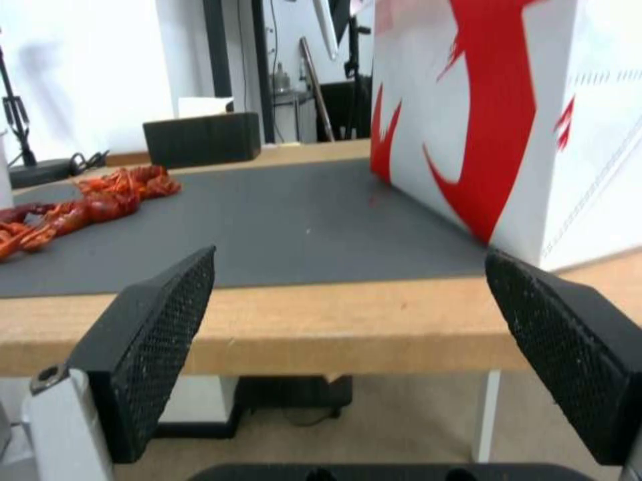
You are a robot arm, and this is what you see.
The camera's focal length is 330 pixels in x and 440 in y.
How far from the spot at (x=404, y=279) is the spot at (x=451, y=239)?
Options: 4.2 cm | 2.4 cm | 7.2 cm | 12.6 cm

7.2 cm

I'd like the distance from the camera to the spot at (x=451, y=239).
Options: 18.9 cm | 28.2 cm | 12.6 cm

28.2 cm

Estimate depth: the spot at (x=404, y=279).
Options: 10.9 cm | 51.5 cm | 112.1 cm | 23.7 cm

23.7 cm

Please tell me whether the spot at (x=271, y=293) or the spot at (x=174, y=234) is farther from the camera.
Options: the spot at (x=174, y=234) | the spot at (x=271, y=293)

the spot at (x=174, y=234)

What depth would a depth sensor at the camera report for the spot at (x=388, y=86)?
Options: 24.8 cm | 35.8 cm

35.8 cm

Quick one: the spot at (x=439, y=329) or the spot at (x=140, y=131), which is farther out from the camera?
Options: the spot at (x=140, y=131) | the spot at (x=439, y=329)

the spot at (x=140, y=131)

